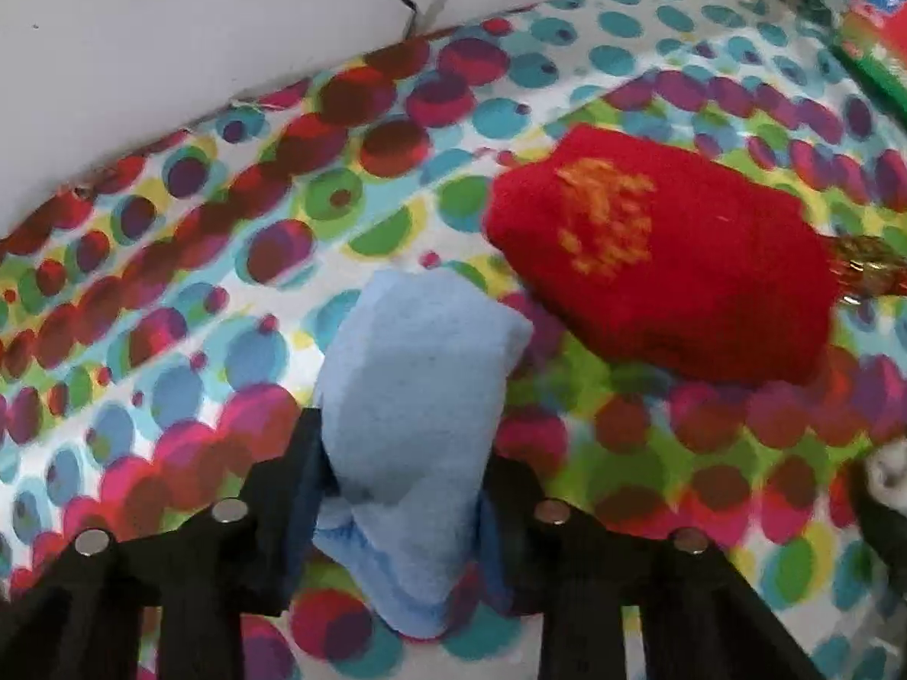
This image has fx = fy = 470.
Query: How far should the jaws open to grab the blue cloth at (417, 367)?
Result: Approximately 1.5 inches.
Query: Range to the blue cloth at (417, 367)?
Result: It's roughly 4.1 inches from the lens.
